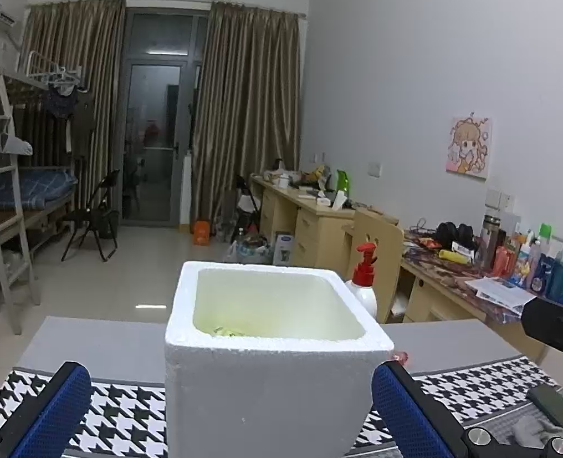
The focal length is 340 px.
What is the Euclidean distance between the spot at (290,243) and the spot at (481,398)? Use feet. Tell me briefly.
Somewhere around 7.6 feet.
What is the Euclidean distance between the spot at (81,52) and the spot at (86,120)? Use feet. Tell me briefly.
Somewhere around 2.9 feet.
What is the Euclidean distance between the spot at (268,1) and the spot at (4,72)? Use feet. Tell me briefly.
Somewhere around 10.1 feet.
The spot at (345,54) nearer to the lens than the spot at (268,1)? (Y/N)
Y
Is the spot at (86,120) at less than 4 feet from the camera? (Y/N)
N
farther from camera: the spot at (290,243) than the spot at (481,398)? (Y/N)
Y
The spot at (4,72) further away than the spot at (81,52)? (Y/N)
N
